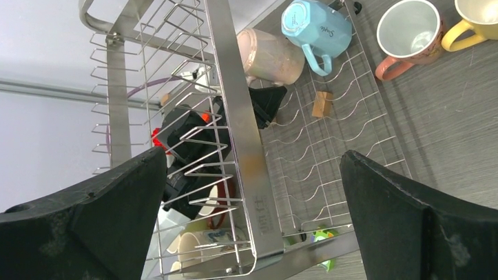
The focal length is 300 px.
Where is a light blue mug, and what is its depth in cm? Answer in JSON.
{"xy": [316, 27], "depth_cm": 46.4}
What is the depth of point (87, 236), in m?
0.080
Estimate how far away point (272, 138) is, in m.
0.695
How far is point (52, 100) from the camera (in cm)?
89.4
